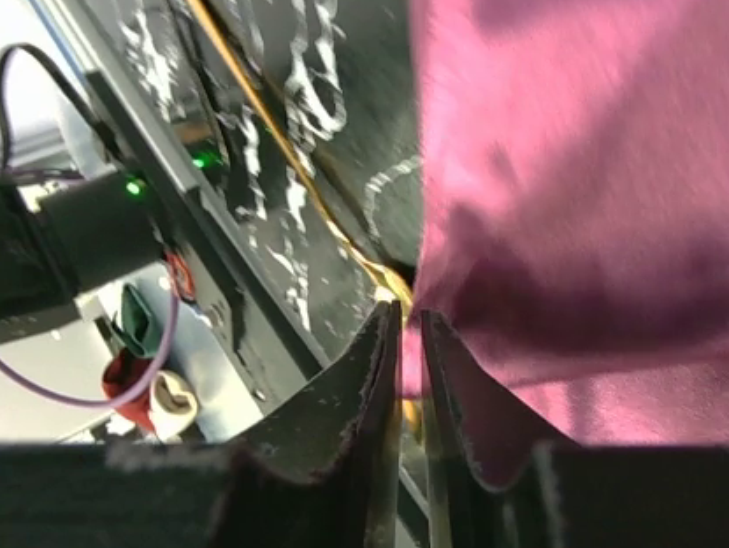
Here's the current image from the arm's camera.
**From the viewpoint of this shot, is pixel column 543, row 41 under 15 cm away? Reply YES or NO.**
YES

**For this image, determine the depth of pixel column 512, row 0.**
Close to 12.1 cm.

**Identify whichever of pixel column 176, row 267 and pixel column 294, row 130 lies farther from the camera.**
Pixel column 176, row 267 is more distant.

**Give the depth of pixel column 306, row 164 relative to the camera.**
Depth: 23.1 cm.

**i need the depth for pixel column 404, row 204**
I'd say 18.6 cm.

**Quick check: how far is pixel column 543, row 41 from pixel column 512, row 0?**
My estimate is 1.0 cm.

